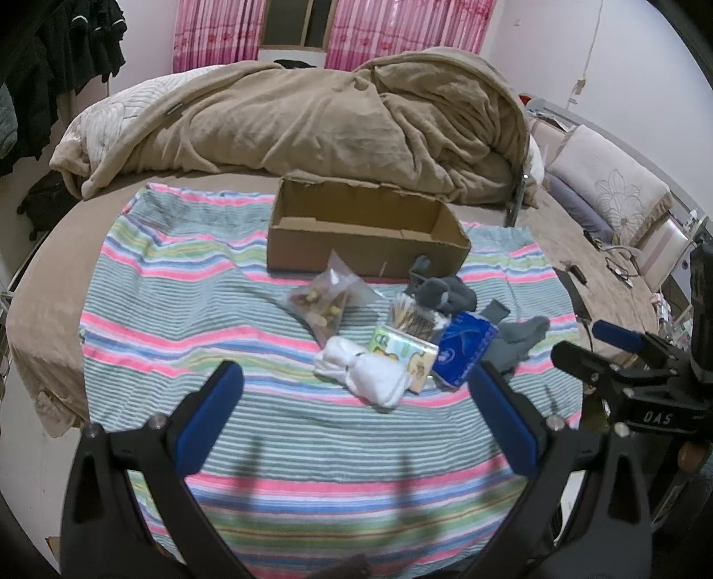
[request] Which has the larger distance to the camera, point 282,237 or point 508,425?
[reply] point 282,237
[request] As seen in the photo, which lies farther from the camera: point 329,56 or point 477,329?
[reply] point 329,56
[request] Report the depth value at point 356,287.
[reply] 26.9 centimetres
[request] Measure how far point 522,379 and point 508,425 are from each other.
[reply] 21.3 centimetres
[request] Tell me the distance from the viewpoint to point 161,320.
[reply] 25.8 centimetres
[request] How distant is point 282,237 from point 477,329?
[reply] 22.6 centimetres
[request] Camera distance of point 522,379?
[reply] 24.0 centimetres
